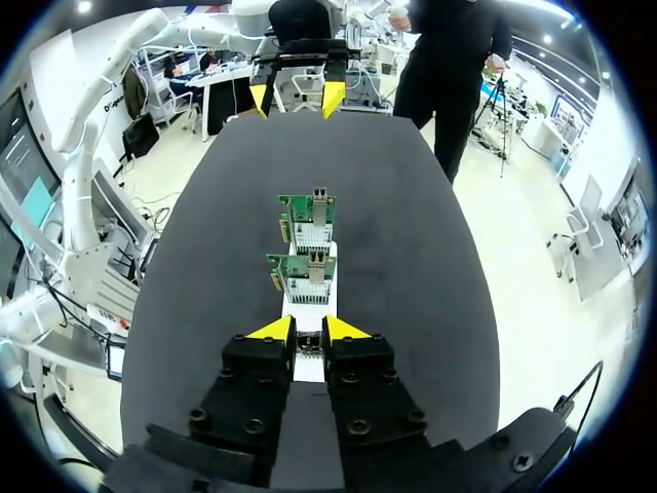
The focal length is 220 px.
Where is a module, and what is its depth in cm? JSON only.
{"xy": [306, 225], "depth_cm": 27.2}
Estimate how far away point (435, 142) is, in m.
1.034
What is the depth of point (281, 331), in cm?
10.0
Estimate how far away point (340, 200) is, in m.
0.429
